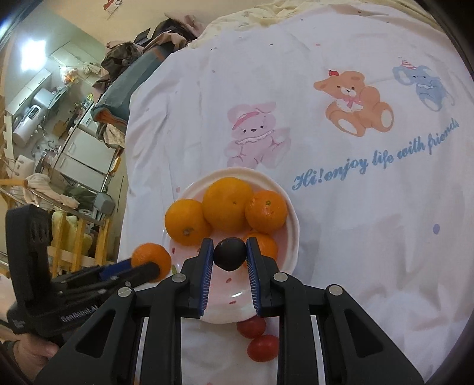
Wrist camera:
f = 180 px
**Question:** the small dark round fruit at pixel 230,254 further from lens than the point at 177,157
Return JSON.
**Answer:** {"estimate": false}

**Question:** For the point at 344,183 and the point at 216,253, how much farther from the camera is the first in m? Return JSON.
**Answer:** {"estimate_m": 0.049}

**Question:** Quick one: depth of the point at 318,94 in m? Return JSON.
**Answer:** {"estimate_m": 0.221}

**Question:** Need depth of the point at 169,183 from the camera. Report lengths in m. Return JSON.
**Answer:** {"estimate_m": 0.319}

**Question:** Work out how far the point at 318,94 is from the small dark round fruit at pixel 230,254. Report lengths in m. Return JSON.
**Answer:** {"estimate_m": 0.257}

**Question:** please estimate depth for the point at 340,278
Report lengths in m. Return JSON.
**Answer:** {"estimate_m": 0.135}

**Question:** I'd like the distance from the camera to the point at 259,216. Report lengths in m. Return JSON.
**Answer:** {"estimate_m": 0.173}

